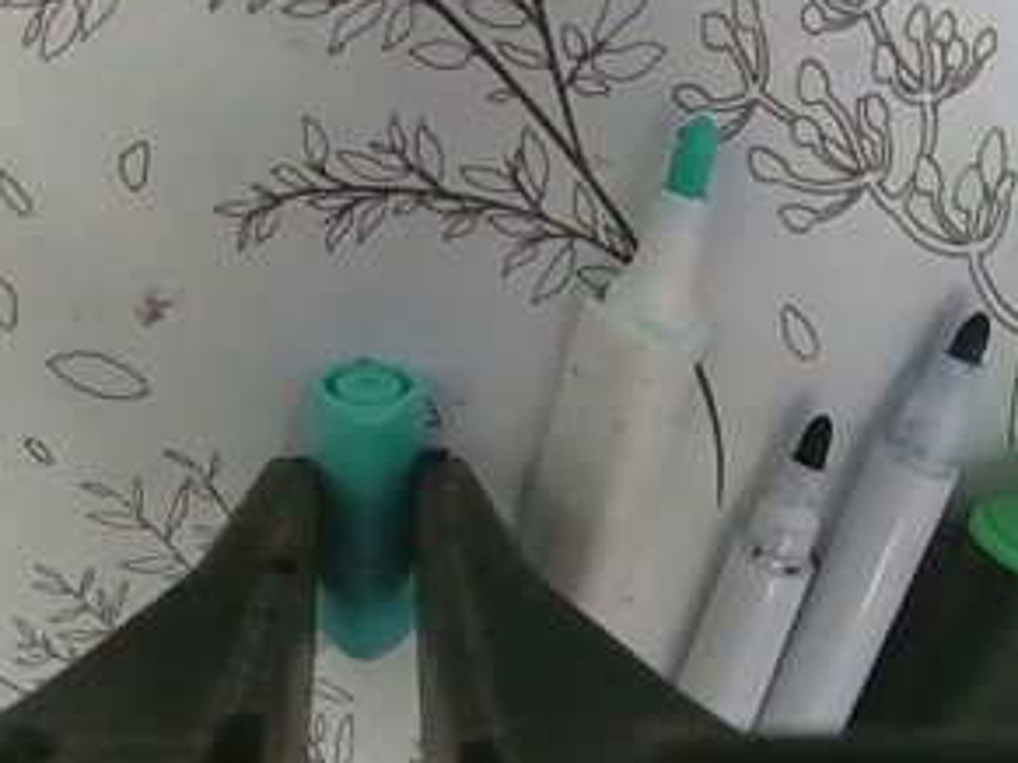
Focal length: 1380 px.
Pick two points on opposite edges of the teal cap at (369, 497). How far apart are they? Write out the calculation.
Physical size ≈ 3.3 cm
Endpoints: (369, 362), (369, 659)
Size in the image = 659 − 362 = 297 px
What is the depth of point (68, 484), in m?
0.152
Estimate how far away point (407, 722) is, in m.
0.166
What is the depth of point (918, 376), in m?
0.147
